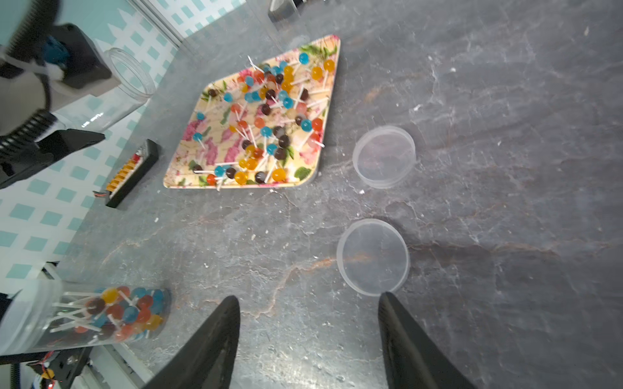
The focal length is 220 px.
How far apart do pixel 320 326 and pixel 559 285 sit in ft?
0.510

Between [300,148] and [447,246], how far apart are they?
0.173 metres

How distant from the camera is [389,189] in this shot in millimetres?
196

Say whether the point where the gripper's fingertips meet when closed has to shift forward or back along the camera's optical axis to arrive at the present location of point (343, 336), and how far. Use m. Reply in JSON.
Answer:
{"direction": "forward", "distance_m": 0.074}

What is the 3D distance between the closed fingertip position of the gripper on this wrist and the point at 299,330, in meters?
0.111

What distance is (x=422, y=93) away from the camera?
21.7 cm

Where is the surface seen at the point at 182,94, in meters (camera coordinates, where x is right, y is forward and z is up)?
(-0.305, 0.538, 0.217)

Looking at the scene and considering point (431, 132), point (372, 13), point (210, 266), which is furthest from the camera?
point (372, 13)

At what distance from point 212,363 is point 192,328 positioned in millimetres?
216

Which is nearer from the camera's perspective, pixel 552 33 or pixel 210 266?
pixel 552 33

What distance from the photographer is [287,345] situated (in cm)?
18.7

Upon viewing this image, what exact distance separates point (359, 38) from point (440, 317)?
1.014 feet

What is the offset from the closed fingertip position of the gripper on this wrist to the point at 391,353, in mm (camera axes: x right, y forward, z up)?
(32, -11, -9)

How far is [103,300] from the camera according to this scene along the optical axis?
8.95 inches

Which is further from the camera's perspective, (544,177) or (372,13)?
(372,13)

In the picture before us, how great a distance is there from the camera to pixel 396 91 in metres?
0.233

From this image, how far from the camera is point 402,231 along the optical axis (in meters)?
0.177

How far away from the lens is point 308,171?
0.803 feet

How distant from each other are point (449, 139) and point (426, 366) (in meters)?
0.177

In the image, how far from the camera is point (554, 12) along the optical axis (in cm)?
18.5

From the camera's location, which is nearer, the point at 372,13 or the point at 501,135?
the point at 501,135

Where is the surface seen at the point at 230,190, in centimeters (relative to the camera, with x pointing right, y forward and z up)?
(-10.6, 30.4, -0.2)

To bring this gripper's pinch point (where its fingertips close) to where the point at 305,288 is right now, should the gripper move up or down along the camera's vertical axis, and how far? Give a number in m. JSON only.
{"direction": "down", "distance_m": 0.035}

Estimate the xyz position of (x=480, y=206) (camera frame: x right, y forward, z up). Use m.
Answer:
(0.127, 0.159, -0.012)

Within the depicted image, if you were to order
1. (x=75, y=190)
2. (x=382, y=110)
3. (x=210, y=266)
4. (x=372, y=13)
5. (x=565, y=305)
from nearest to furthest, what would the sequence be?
(x=565, y=305) → (x=382, y=110) → (x=210, y=266) → (x=372, y=13) → (x=75, y=190)

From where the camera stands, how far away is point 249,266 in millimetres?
238

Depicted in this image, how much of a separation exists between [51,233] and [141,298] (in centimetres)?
54.6
